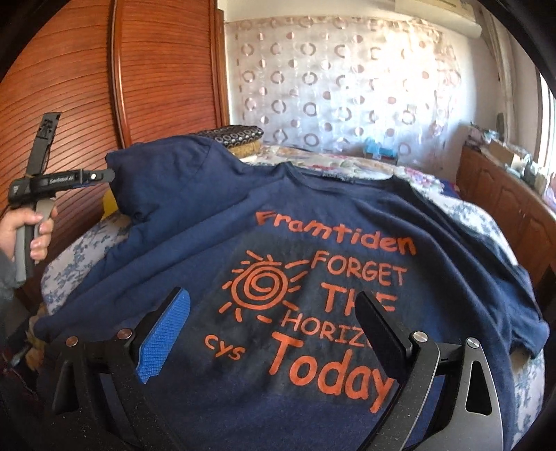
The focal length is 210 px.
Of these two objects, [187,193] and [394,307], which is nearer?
[394,307]

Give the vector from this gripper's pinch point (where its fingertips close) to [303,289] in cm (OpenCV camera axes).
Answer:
(2.4, 1.3, 4.6)

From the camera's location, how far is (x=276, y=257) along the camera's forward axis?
0.207 m

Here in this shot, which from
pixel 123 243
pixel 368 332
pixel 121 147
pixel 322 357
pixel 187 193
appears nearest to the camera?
pixel 368 332

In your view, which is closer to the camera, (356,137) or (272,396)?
(272,396)

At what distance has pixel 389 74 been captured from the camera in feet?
4.340

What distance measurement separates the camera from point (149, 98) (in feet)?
2.358

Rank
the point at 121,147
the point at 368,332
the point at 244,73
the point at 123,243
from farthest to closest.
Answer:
the point at 244,73 > the point at 121,147 > the point at 123,243 > the point at 368,332

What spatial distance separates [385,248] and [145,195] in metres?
0.302

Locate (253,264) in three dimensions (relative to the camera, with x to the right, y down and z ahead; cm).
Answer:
(-1.8, 3.3, 20.0)

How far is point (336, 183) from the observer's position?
1.112 ft

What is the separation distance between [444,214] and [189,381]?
1.134ft

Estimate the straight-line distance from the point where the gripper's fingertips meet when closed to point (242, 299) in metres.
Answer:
0.053

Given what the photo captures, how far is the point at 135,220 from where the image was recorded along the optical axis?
0.241 m

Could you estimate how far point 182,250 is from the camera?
21.2 cm

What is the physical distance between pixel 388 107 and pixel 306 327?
2.090 meters

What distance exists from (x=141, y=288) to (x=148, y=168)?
186 millimetres

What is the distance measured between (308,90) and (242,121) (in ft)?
2.643

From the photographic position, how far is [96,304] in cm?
14.7

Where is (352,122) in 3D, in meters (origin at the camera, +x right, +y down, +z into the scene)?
(0.744, -1.017, 1.747)

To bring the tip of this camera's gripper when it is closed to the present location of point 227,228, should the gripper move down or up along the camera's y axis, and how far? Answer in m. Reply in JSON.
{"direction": "up", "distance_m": 0.038}

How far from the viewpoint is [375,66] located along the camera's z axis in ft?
4.374

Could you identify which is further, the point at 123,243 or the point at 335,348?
the point at 123,243

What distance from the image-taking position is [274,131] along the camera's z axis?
6.850ft

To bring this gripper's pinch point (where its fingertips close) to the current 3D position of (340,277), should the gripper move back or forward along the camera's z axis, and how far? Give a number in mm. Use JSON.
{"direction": "forward", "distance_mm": 53}

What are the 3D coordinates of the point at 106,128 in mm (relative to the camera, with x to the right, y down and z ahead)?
(-678, -412, 598)
